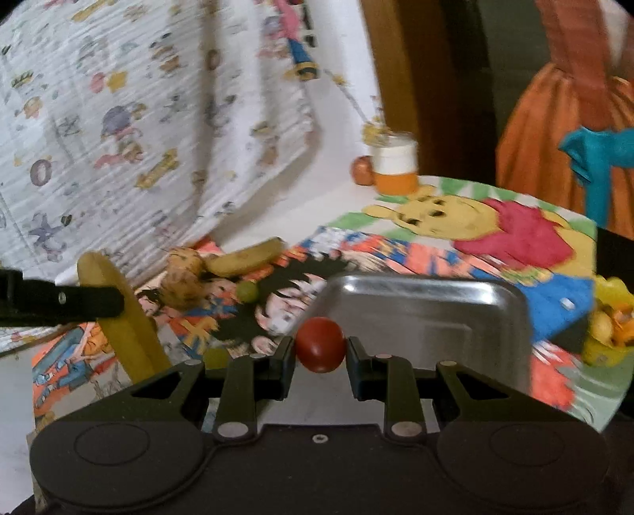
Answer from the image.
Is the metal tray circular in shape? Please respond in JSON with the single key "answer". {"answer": "no"}
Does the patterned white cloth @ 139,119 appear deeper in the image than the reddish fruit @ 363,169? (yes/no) no
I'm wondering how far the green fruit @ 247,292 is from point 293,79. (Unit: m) 0.365
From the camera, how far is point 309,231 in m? 0.451
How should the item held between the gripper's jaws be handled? Gently, to avoid crushing it
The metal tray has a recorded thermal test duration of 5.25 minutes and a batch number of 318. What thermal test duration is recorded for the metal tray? The recorded thermal test duration for the metal tray is 5.25 minutes.
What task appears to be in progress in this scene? Moving small produce with a gripper
